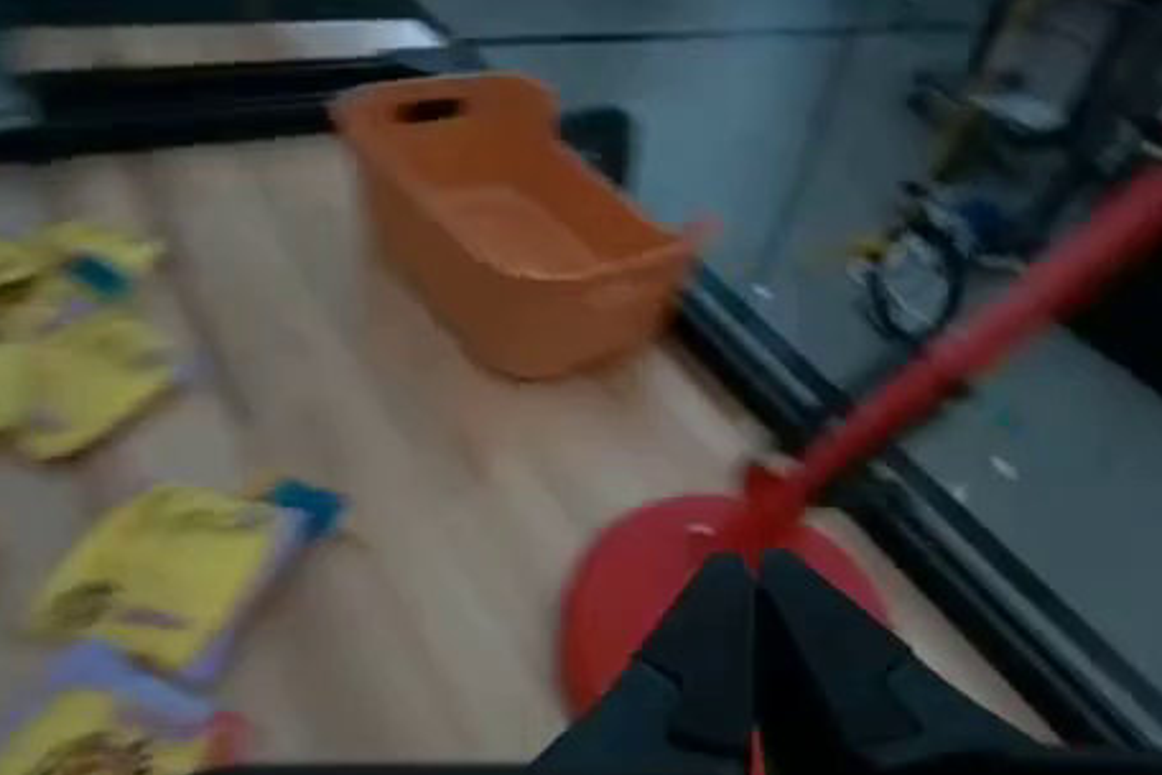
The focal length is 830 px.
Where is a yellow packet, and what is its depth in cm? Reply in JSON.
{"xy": [100, 363], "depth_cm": 38.0}
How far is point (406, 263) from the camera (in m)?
0.47
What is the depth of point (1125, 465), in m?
1.91
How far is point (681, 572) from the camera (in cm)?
34.9
